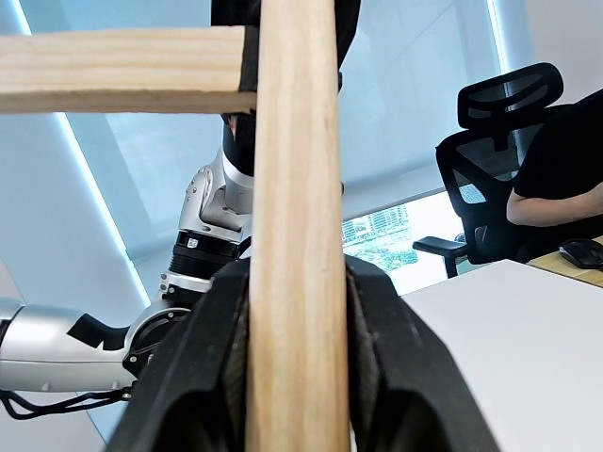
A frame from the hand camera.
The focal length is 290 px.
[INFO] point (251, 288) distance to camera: 69 mm.
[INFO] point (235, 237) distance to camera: 291 mm.
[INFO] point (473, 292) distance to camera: 544 mm.
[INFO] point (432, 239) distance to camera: 1084 mm.
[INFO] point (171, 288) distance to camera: 289 mm.
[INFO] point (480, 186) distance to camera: 1118 mm.
